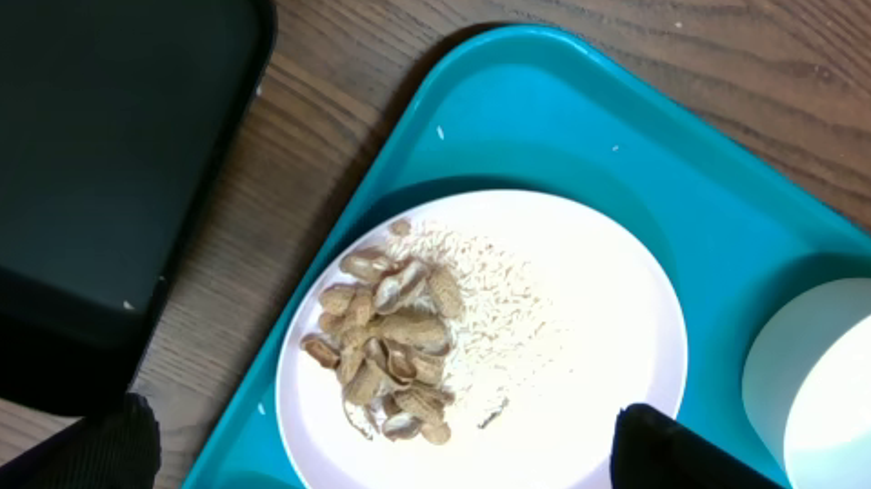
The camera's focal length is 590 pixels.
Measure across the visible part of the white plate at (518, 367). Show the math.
Actual span ≈ 18.3 cm
Opposite edges: (279, 367), (686, 367)
Span in pixels = 686 − 279 = 407 px
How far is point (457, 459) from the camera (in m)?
0.290
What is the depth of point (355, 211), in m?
0.246
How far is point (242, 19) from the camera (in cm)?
23.0
